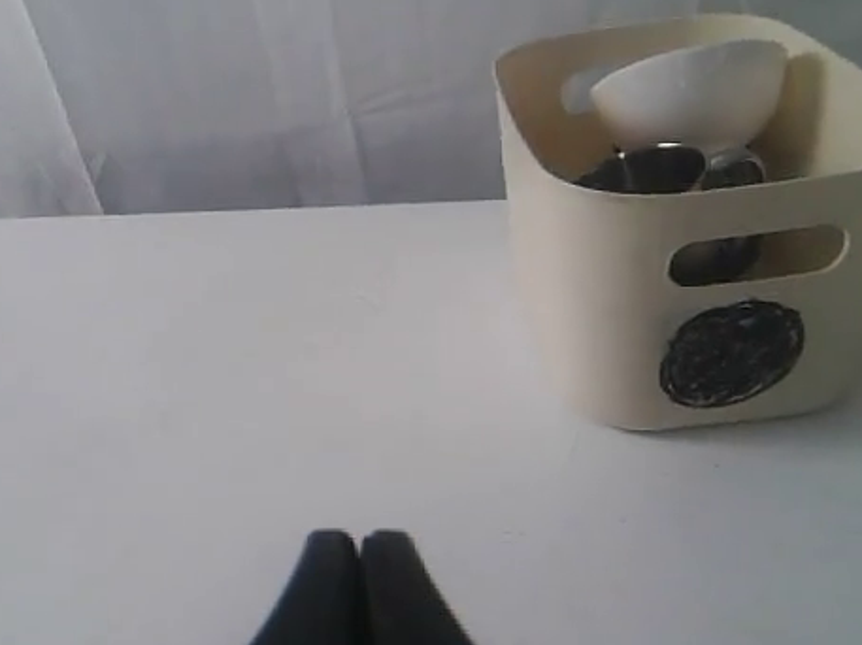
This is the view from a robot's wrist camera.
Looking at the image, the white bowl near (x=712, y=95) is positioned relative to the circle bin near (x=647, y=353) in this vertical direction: up.
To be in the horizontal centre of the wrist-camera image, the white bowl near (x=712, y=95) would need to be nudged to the left.
